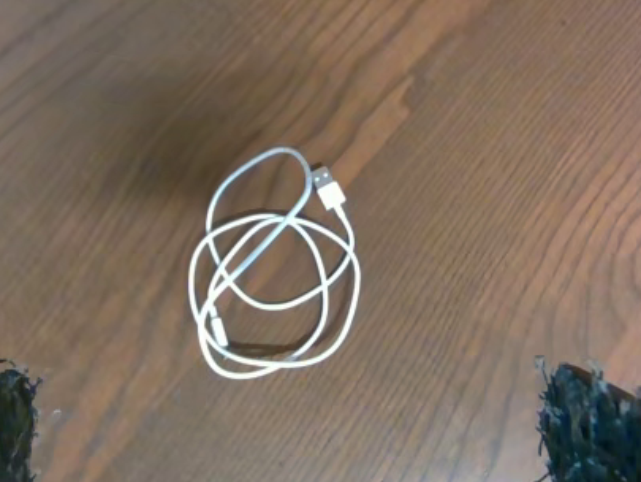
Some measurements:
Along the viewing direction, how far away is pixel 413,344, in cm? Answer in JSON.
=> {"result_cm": 30.7}
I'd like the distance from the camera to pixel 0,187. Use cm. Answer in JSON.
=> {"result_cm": 32.3}
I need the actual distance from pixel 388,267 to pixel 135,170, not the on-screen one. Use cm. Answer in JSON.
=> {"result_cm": 17.4}
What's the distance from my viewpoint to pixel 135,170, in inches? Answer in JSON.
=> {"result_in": 12.9}
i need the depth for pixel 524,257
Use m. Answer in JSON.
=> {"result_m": 0.321}
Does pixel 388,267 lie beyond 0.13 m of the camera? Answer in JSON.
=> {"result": true}
